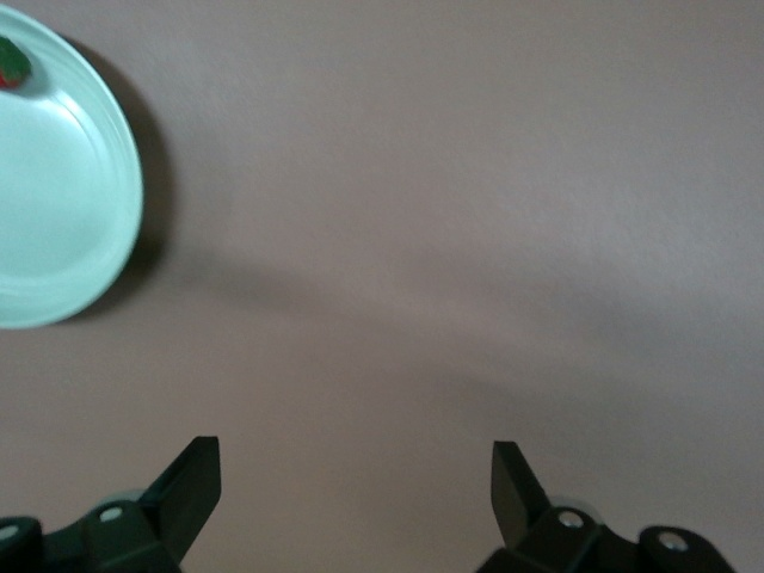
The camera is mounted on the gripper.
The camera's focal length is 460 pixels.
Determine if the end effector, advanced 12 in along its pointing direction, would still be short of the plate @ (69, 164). Nope
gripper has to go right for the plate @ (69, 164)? Nope
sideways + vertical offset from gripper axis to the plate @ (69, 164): Left by 7.9 in; up by 5.3 in
